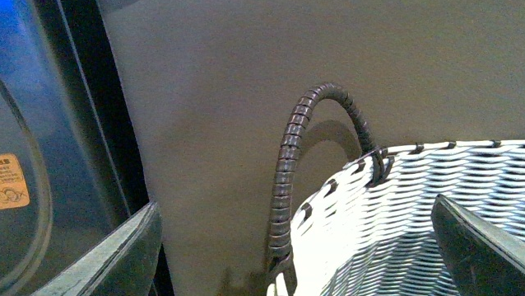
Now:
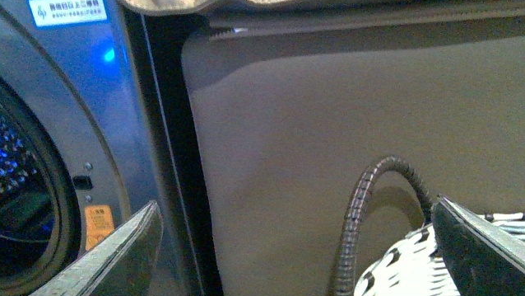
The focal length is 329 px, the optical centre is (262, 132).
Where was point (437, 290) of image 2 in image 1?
[370, 219]
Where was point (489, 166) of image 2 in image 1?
[420, 96]
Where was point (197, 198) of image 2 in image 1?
[122, 140]
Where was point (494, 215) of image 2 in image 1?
[425, 145]
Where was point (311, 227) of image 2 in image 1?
[247, 165]
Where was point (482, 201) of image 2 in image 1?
[415, 132]
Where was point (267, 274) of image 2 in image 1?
[204, 217]
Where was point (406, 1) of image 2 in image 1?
out of view
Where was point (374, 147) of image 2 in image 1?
[311, 76]
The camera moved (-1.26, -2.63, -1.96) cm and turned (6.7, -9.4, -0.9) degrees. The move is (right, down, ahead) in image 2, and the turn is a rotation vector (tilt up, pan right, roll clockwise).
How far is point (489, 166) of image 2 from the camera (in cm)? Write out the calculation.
Match in image 1: (420, 96)
Lens distortion: small
With the camera's turn undone = (420, 96) rotated by (-6.7, 9.4, 0.9) degrees = (492, 136)
Disparity in y = 136 − 166 = -30 px
Pixels from centre = 136 − 132 = 4 px
Depth = (focal length × move down − pixels from centre × move ahead) ÷ disparity = (329 × (-2.63) − 4 × (-1.96)) ÷ (-30) = (-865.27 − (-7.84)) ÷ (-30) = -857.43 ÷ (-30) = 28.6 cm
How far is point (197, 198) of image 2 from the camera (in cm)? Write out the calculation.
Match in image 1: (122, 140)
Lens distortion: small
With the camera's turn undone = (122, 140) rotated by (-6.7, 9.4, 0.9) degrees = (181, 176)
Disparity in y = 176 − 198 = -22 px
Pixels from centre = 176 − 132 = 44 px
Depth = (focal length × move down − pixels from centre × move ahead) ÷ disparity = (329 × (-2.63) − 44 × (-1.96)) ÷ (-22) = (-865.27 − (-86.24)) ÷ (-22) = -779.03 ÷ (-22) = 35.4 cm
